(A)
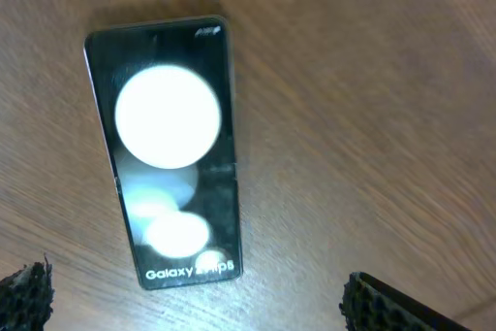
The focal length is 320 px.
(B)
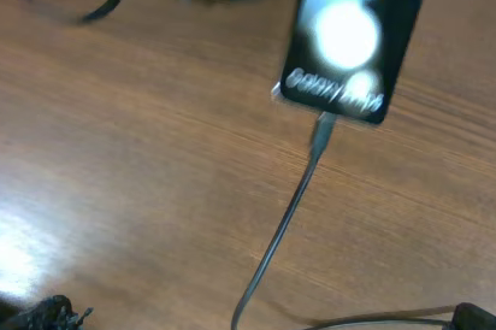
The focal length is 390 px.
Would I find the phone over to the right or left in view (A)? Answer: left
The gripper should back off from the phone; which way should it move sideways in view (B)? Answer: left
